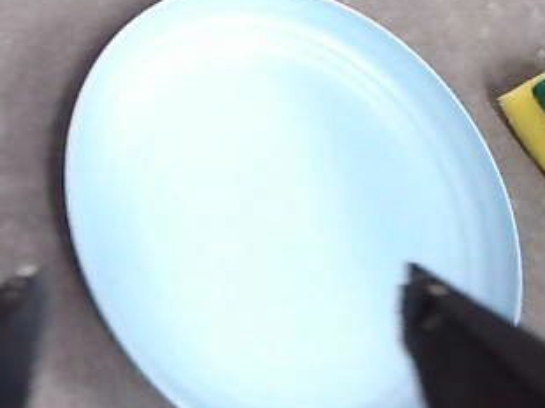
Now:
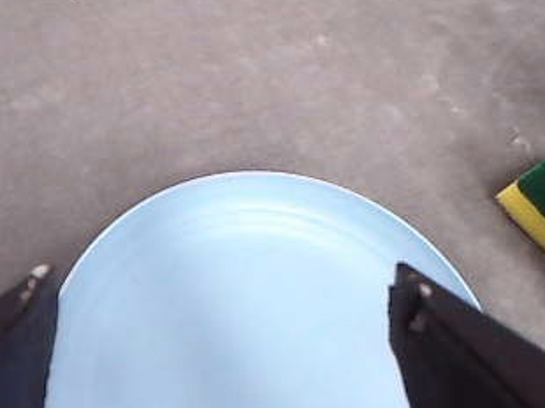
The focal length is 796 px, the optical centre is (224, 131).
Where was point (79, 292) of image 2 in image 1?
[116, 81]
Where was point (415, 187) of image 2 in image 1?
[447, 70]
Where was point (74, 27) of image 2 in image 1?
out of view
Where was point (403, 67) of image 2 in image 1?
out of view
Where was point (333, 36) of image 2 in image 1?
out of view
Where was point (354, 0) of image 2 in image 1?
out of view
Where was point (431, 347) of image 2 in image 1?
on the gripper
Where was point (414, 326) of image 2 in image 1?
on the gripper
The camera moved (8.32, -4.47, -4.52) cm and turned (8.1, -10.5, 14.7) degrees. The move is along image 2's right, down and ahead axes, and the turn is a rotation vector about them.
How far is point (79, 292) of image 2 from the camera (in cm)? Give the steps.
In image 1: (116, 81)
Lens distortion: small
With the camera's turn undone = (116, 81) rotated by (-8.1, 10.5, -14.7) degrees = (266, 203)
Parallax in x = 266 - 79 = 187 px
Pixels from centre = 266 - 224 = 42 px
Depth = (focal length × move right - pixels from centre × move ahead) / parallax = (796 × 8.32 - 42 × (-4.52)) / 187 = (6622.72 - (-189.84)) / 187 = 6812.56 / 187 = 36.4 cm
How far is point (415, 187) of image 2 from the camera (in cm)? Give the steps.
In image 1: (447, 70)
Lens distortion: small
With the camera's turn undone = (447, 70) rotated by (-8.1, 10.5, -14.7) degrees = (601, 104)
Parallax in x = 601 - 415 = 186 px
Pixels from centre = 601 - 224 = 377 px
Depth = (focal length × move right - pixels from centre × move ahead) / parallax = (796 × 8.32 - 377 × (-4.52)) / 186 = (6622.72 - (-1704.04)) / 186 = 8326.76 / 186 = 44.8 cm
